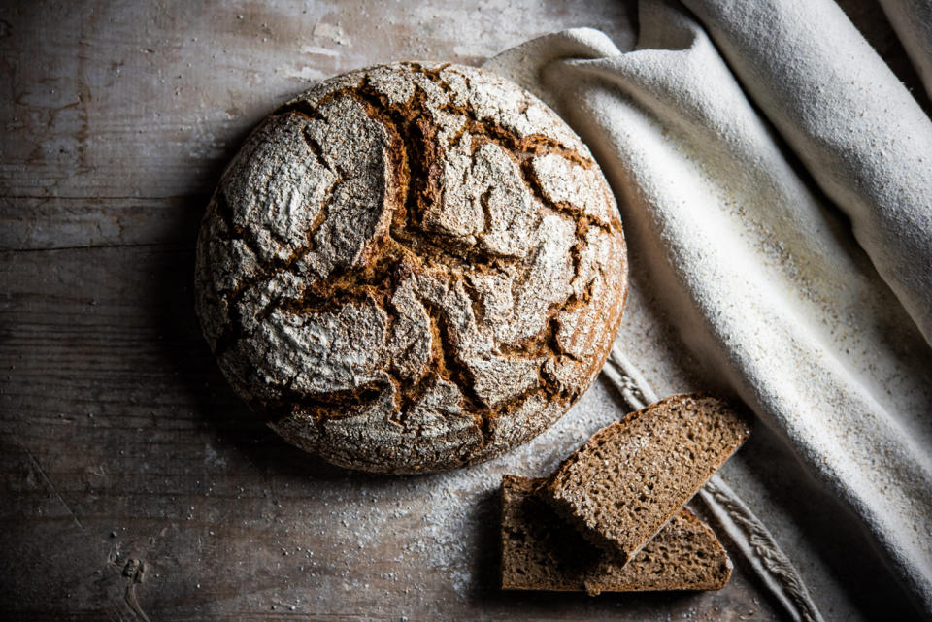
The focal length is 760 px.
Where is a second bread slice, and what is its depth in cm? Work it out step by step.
Location: (645, 469)
Edges: (567, 519), (734, 410)
Size in pixels = √((734 - 567)² + (519 - 410)²) = 199 px
Real size ≈ 11.1 cm
Distance from the camera = focal length × real size / size in pixels = 760 × 11.1 / 199 = 42.4 cm
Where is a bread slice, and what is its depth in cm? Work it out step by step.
Location: (596, 567)
Edges: (503, 538), (730, 571)
Size in pixels = √((730 - 503)² + (571 - 538)²) = 229 px
Real size ≈ 12.9 cm
Distance from the camera = focal length × real size / size in pixels = 760 × 12.9 / 229 = 42.8 cm
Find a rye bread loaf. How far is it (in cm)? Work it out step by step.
Location: (412, 267)
Edges: (199, 308), (618, 229)
Size in pixels = √((618 - 199)² + (308 - 229)²) = 426 px
Real size ≈ 20.8 cm
Distance from the camera = focal length × real size / size in pixels = 760 × 20.8 / 426 = 37.1 cm
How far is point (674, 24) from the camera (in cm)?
45.2
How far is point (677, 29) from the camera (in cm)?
45.1
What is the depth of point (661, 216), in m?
0.437
